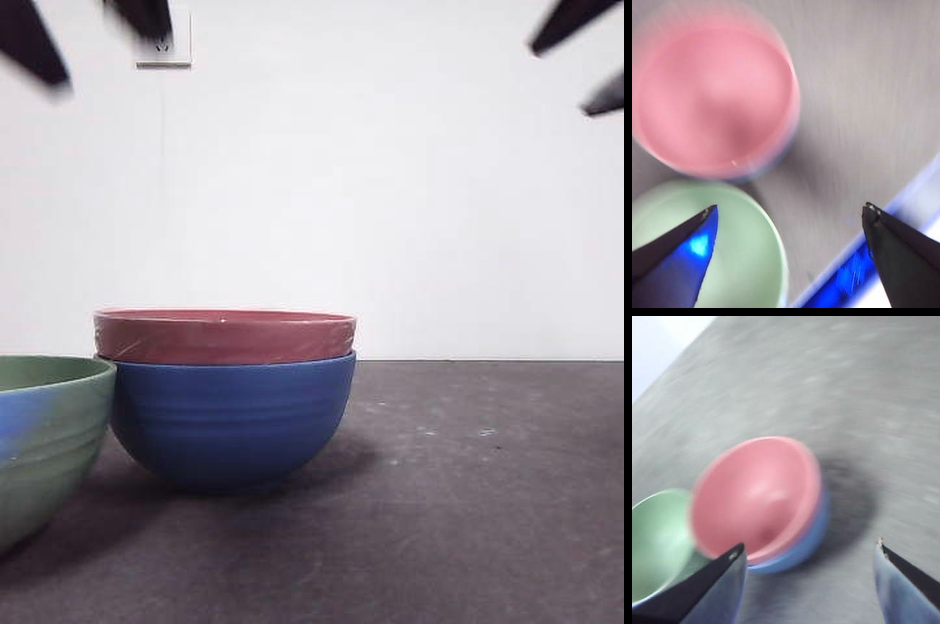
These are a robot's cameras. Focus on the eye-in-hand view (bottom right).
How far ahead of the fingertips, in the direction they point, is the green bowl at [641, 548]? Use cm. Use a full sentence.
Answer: Along the tool axis, the green bowl at [641, 548] sits beyond the tool tip by 26.4 centimetres.
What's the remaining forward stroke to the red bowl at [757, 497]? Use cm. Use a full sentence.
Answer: For the fingertips to be even with the red bowl at [757, 497], the arm must advance 26.5 centimetres.
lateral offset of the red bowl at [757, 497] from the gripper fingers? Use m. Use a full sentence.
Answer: The lateral move that lines the hand up with the red bowl at [757, 497] is 0.067 metres left.
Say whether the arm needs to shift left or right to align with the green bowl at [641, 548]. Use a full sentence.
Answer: Relative to the gripper, the green bowl at [641, 548] is on the left.
